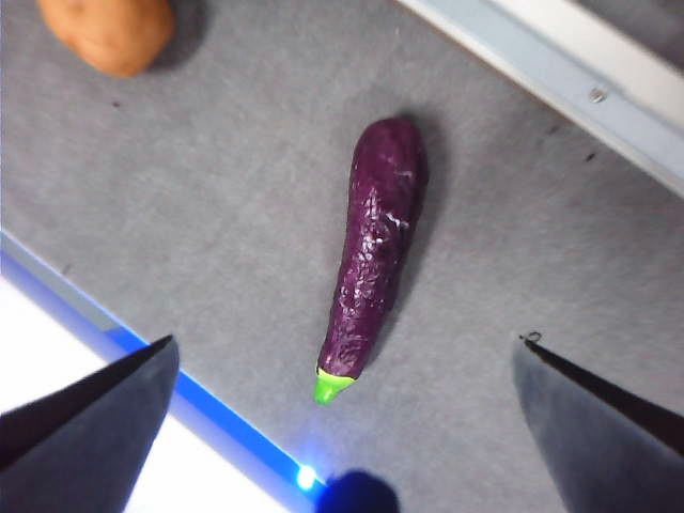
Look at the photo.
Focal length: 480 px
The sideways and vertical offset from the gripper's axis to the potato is 0.122 m left and 0.089 m up.
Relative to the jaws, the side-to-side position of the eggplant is 0.013 m right.
